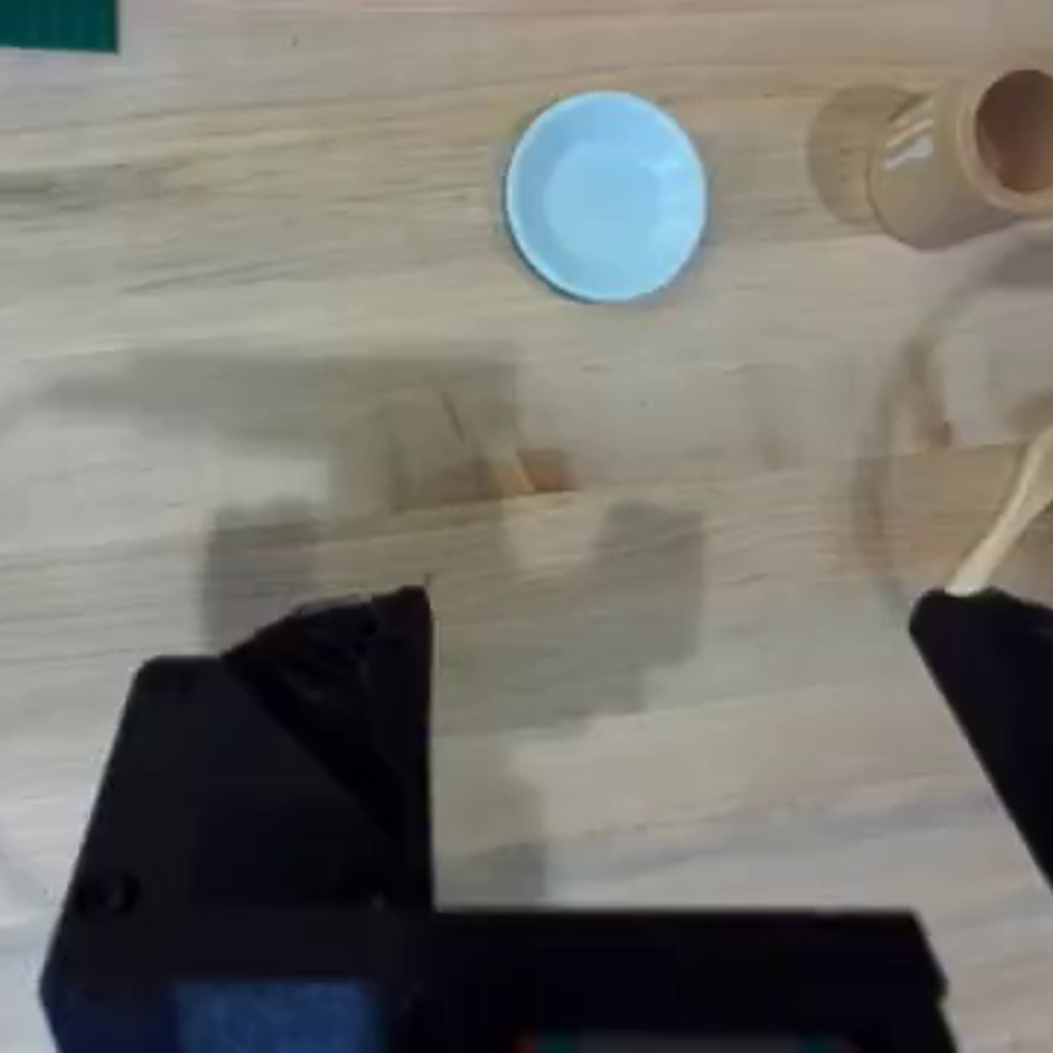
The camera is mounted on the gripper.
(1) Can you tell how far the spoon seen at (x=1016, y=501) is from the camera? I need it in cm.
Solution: About 44.7 cm
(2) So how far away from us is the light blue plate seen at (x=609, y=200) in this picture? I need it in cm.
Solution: About 41.6 cm
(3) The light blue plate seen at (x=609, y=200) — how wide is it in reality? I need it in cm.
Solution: About 8.0 cm
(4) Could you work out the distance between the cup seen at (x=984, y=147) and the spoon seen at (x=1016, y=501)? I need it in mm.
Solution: About 144 mm
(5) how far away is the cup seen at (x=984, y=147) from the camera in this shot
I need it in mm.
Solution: About 416 mm
